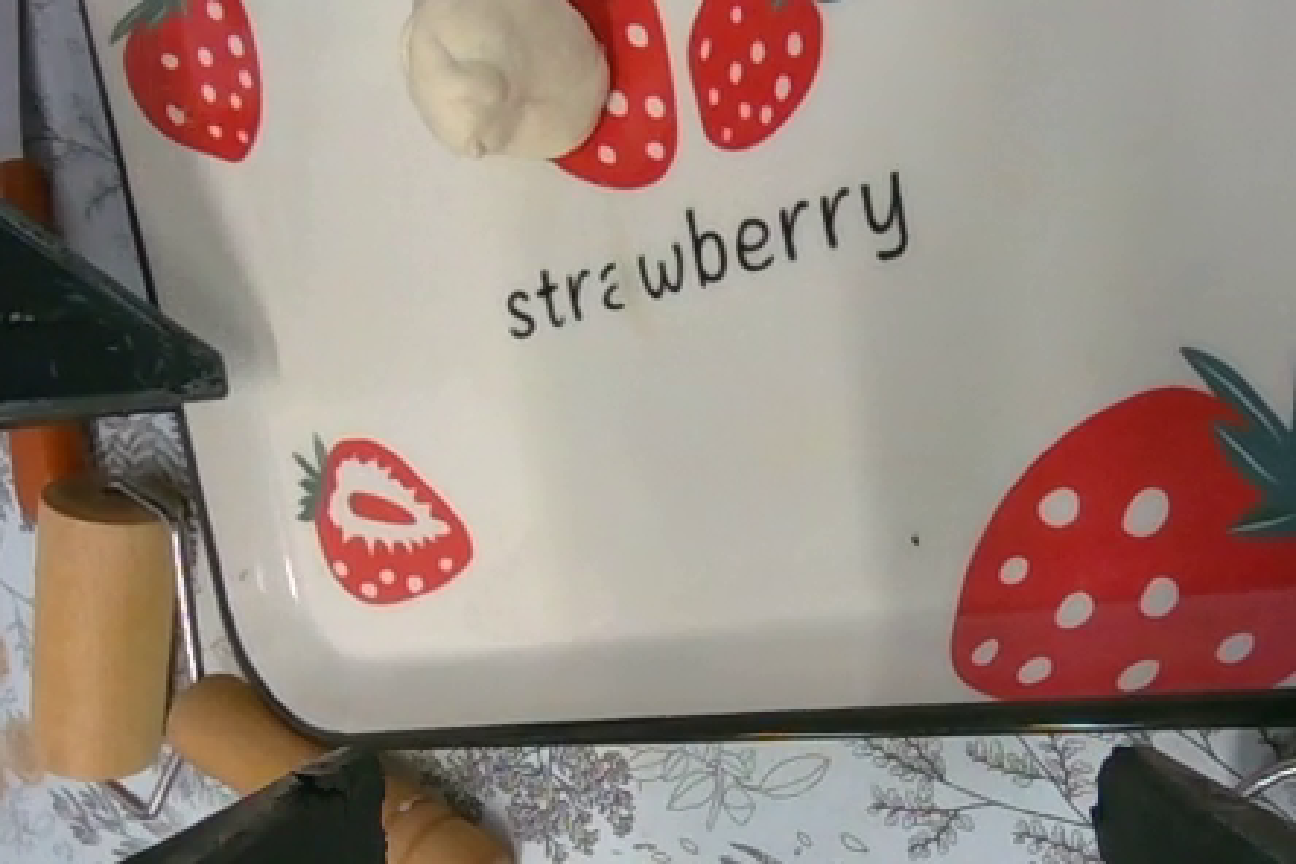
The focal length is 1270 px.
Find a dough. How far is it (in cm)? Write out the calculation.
Pixel: (500, 48)
Opposite edges: (423, 116), (567, 6)
Apparent size = √((567 - 423)² + (116 - 6)²) = 181 px
Physical size ≈ 3.8 cm
Distance = focal length × physical size / apparent size = 1270 × 3.8 / 181 = 26.7 cm
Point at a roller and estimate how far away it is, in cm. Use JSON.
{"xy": [448, 859], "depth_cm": 33.5}
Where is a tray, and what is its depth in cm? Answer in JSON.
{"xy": [1119, 375], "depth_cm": 23.4}
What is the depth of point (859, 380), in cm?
26.4
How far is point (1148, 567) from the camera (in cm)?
23.9
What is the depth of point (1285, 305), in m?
0.216
